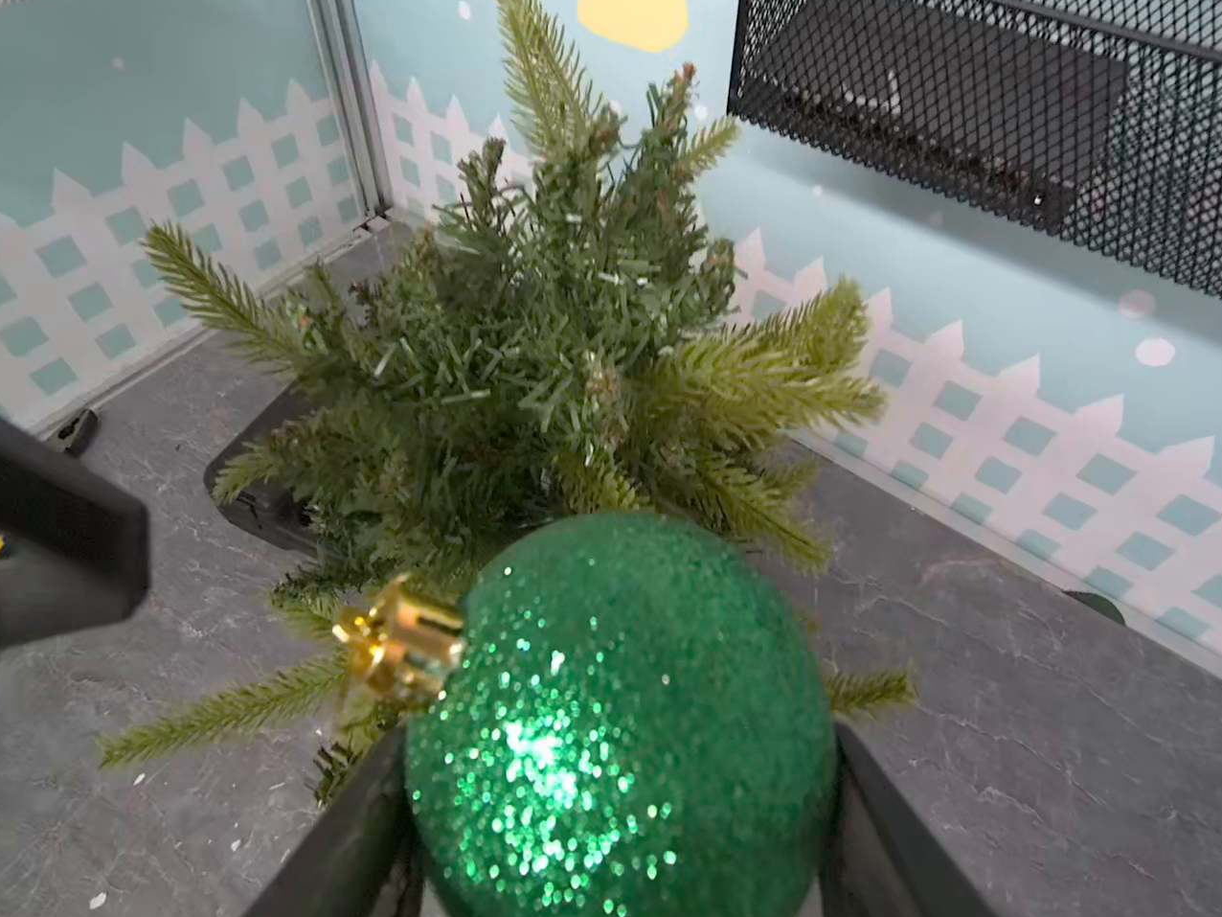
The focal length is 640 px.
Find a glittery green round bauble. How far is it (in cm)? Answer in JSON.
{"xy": [622, 746], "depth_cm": 6.9}
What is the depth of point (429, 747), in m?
0.076
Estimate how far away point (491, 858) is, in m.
0.069
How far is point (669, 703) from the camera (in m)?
0.071
